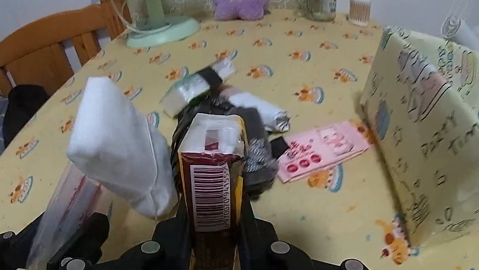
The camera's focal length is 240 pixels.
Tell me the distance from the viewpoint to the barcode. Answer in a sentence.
The image puts the barcode at a depth of 8.6 cm.
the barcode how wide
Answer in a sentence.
The span of the barcode from edge to edge is 1.4 cm.
